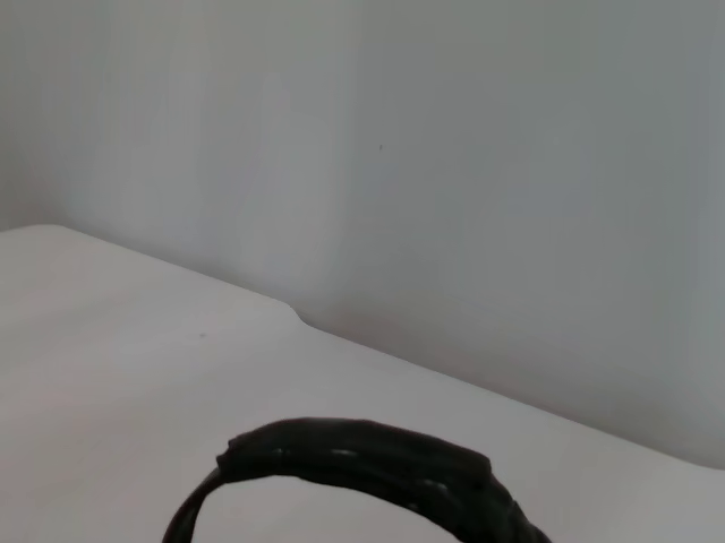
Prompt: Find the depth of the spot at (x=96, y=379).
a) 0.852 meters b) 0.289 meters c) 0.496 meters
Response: c

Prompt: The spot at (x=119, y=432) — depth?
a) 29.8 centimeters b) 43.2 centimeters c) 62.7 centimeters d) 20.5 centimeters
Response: b

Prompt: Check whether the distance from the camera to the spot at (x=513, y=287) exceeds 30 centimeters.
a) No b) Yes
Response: b

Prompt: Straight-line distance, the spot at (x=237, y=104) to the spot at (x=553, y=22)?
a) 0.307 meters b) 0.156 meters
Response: a

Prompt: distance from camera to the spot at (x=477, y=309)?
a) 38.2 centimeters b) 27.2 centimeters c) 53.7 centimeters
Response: c

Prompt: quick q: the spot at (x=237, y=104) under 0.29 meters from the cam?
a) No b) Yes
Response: a

